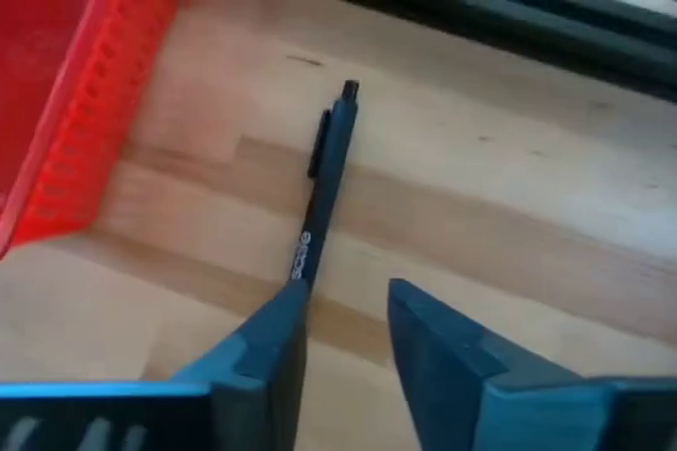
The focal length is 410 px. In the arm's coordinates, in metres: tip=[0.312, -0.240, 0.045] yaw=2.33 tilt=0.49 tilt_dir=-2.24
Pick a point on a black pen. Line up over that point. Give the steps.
Black pen: at (325, 176)
Spot straight below the gripper: (350, 288)
Gap right in the image ≈ -0.010 m
Gap up in the image ≈ 0.044 m
Image right, in the arm's axes = (cos(yaw), sin(yaw)) = (cos(2.33), sin(2.33)) = (-0.688, 0.725)
Image up, in the arm's axes = (-sin(yaw), cos(yaw)) = (-0.725, -0.688)
Move = gap right · image right + gap up · image up = -0.010 · (-0.688, 0.725) + 0.044 · (-0.725, -0.688) = (-0.025, -0.038) m
New position = tip + move = (0.312, -0.240) + (-0.025, -0.038) = (0.287, -0.278) m
Length of the move = √((-0.025)² + (-0.038)²) = 0.045 m
Lined up before moving (within 0.02 m)? 0.045 ≥ 0.02, so no
